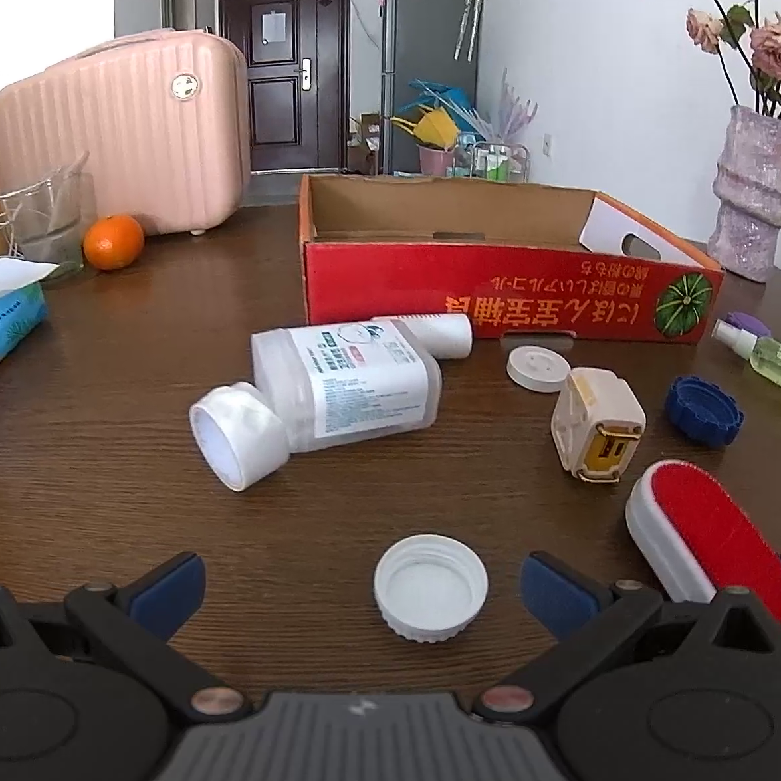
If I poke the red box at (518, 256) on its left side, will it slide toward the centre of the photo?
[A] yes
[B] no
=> B
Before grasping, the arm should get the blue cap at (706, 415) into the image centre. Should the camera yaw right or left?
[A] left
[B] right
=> B
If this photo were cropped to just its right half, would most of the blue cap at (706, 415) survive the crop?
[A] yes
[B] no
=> A
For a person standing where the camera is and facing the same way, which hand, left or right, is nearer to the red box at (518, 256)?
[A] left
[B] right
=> B
